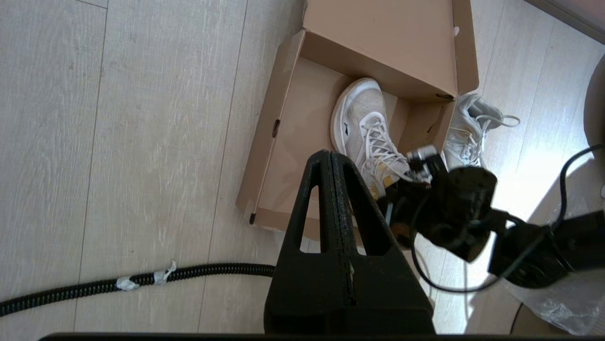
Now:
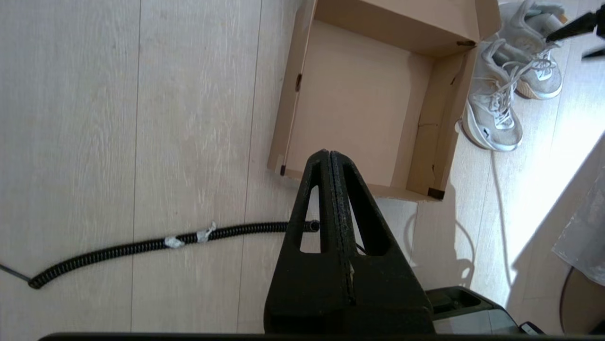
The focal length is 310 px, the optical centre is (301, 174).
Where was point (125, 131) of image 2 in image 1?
[77, 161]
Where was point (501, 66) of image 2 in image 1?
[474, 118]
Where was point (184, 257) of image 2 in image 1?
[137, 299]
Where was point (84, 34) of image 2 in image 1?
[35, 51]
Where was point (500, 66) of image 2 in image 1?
[474, 118]
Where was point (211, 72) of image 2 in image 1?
[182, 102]
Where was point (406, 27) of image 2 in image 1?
[389, 75]
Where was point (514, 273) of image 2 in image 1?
[471, 309]
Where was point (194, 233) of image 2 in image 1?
[150, 273]
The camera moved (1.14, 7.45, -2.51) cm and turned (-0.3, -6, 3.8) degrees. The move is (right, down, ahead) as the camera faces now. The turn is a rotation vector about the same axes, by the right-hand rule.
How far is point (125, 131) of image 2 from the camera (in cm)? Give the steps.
Same point in image 1: (77, 161)
Lens distortion: small
Corrected for the turn = (77, 161) rotated by (0.3, 6, -3.8) degrees = (123, 173)
Parallax in y = 173 - 131 = 42 px
Pixels from centre = 173 - 174 = -1 px
Depth = (focal length × move down - pixels from centre × move ahead) / parallax = (310 × 7.45 - (-1) × (-2.51)) / 42 = (2309.5 - 2.51) / 42 = 2306.99 / 42 = 54.9 cm
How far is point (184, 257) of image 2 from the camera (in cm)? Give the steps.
Same point in image 1: (137, 299)
Lens distortion: small
Corrected for the turn = (137, 299) rotated by (0.3, 6, -3.8) degrees = (185, 300)
Parallax in y = 300 - 257 = 43 px
Pixels from centre = 300 - 174 = 126 px
Depth = (focal length × move down - pixels from centre × move ahead) / parallax = (310 × 7.45 - 126 × (-2.51)) / 43 = (2309.5 - (-316.26)) / 43 = 2625.76 / 43 = 61.1 cm
